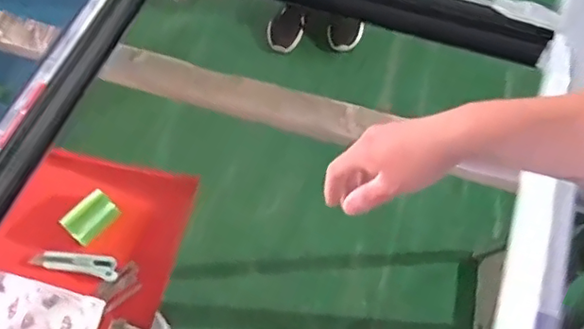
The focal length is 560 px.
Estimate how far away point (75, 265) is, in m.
0.931
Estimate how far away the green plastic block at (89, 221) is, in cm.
94.7
